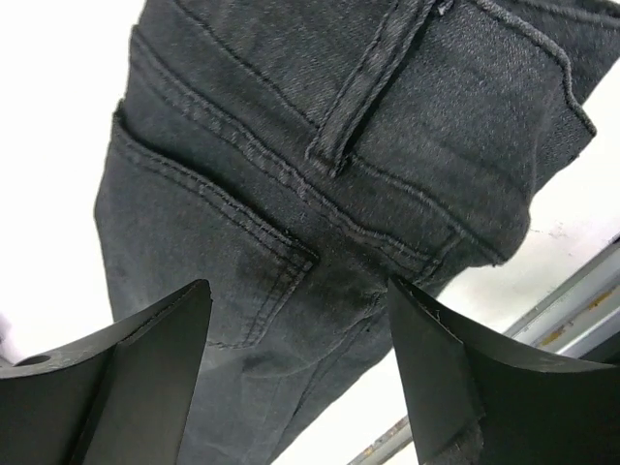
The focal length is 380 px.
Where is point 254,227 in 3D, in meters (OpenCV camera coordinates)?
(-0.026, -0.004, 0.170)

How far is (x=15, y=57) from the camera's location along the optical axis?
0.26 metres

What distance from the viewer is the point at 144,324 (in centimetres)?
9.7

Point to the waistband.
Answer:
[262,68]

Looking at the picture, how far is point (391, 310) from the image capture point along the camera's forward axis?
142 millimetres

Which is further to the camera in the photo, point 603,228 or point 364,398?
point 364,398

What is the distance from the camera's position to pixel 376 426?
0.997 ft

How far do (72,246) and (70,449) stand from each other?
345mm

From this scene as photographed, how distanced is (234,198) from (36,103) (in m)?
0.21

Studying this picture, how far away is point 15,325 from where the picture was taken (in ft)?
1.83

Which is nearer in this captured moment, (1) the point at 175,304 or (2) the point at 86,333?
(1) the point at 175,304

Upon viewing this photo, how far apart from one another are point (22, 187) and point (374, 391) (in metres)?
0.35

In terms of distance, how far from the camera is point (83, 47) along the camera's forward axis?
0.23 metres

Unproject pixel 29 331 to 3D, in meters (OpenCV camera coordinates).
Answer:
(-0.405, 0.138, 0.543)

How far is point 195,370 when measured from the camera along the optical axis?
124 mm

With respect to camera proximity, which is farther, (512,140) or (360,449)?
(360,449)

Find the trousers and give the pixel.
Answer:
(194, 251)

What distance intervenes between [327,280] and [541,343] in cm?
12.3

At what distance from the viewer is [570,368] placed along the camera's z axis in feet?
0.20
